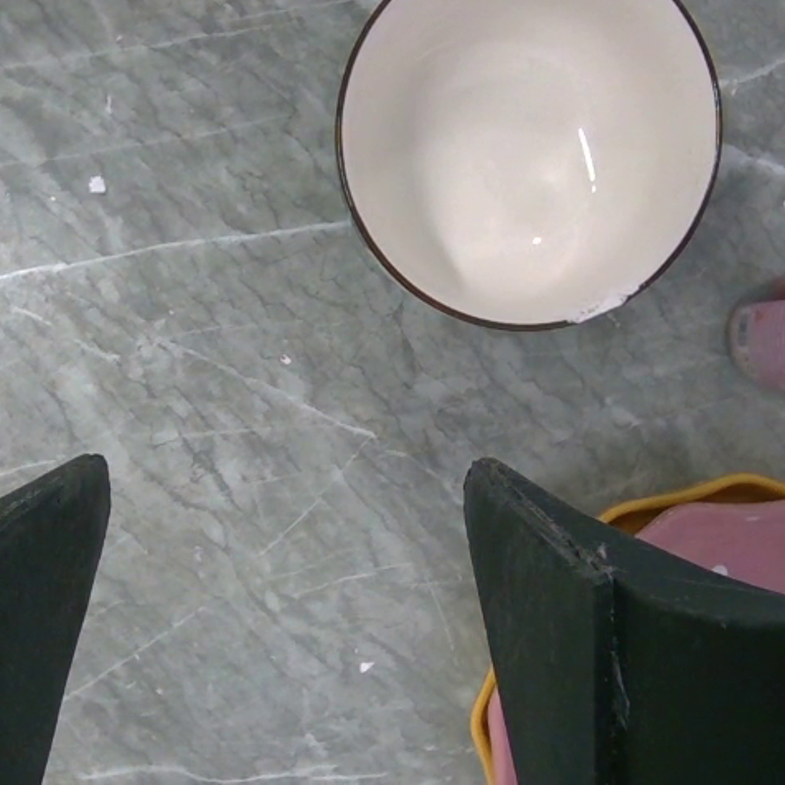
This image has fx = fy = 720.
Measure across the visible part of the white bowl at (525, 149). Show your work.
True span ≈ 11.2 cm
Edges: (337, 162), (719, 162)
Span in the image = 719 − 337 = 382 px
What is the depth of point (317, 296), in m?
0.279
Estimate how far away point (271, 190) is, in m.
0.273
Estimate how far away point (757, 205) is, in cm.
27.2
